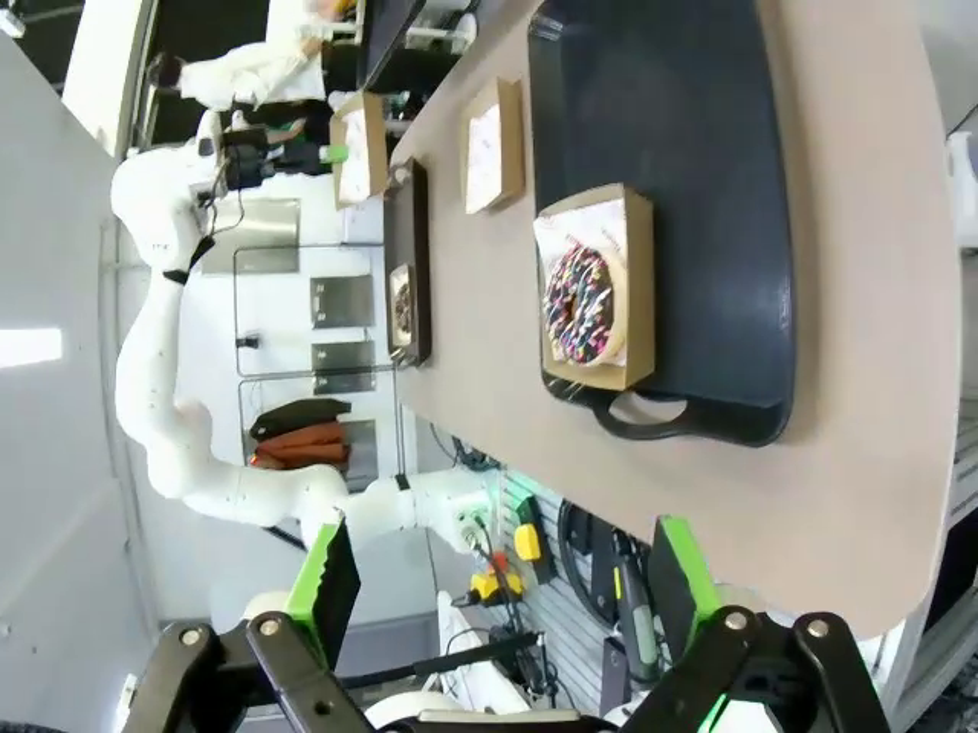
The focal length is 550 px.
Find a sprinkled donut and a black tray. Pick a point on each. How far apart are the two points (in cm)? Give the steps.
Sprinkled donut: pixel (586, 286), depth ≈ 40.9 cm
Black tray: pixel (653, 95), depth ≈ 36.6 cm
Offset in the image plane ≈ 15.1 cm
Depth offset = 40.9 − 36.6 = 4.3 cm
Straight-line distance = √(offset in the image plane² + depth offset²) = √(15.1² + 4.3²) = 15.7 cm
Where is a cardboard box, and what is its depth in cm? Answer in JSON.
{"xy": [358, 122], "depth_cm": 65.4}
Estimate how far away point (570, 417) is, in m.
0.538
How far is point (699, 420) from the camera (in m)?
0.340
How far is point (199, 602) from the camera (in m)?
4.053
